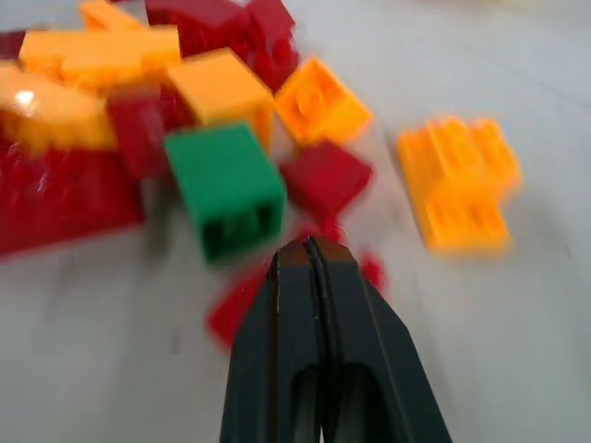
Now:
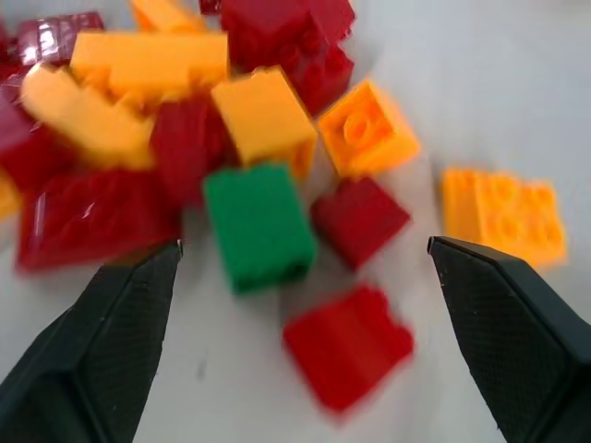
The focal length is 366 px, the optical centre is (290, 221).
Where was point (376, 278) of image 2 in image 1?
[350, 232]
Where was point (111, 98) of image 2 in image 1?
[64, 82]
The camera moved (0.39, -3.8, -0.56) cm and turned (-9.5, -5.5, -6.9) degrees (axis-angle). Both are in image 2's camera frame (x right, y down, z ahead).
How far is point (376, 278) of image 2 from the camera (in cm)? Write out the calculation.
Same point in image 1: (350, 232)
Lens distortion: small
Corrected for the turn = (350, 232) rotated by (9.5, 5.5, 6.9) degrees = (389, 180)
Parallax in y = 180 - 278 = -98 px
Pixels from centre = 180 - 221 = -41 px
Depth = (focal length · move down - pixels from centre · move ahead) / parallax = (366 · (-3.8) - (-41) · (-0.56)) / (-98) = (-1390.8 - 22.96) / (-98) = -1413.76 / (-98) = 14.4 cm
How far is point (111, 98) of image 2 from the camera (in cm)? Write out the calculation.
Same point in image 1: (64, 82)
Lens distortion: small
Corrected for the turn = (64, 82) rotated by (9.5, 5.5, 6.9) degrees = (115, -9)
Parallax in y = -9 - 98 = -107 px
Pixels from centre = -9 - 221 = -230 px
Depth = (focal length · move down - pixels from centre · move ahead) / parallax = (366 · (-3.8) - (-230) · (-0.56)) / (-107) = (-1390.8 - 128.8) / (-107) = -1519.6 / (-107) = 14.2 cm
